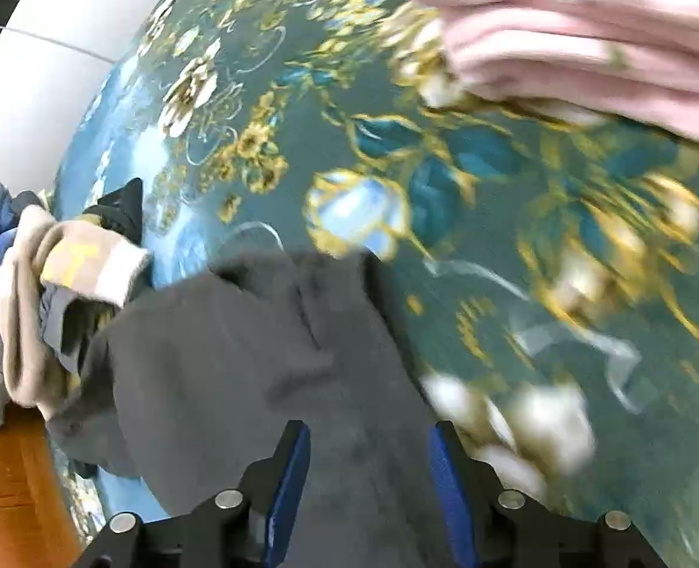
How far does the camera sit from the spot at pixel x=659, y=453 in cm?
11.2cm
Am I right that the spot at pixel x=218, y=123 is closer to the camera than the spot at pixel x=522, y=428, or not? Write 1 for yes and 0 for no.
0
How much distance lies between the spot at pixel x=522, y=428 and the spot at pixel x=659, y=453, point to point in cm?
7.6cm
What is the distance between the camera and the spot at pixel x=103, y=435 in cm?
38.4cm
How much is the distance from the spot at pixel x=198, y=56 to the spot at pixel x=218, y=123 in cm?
20.6cm
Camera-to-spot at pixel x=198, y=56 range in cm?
44.2cm
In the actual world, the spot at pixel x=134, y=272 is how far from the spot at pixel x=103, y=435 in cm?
23.0cm
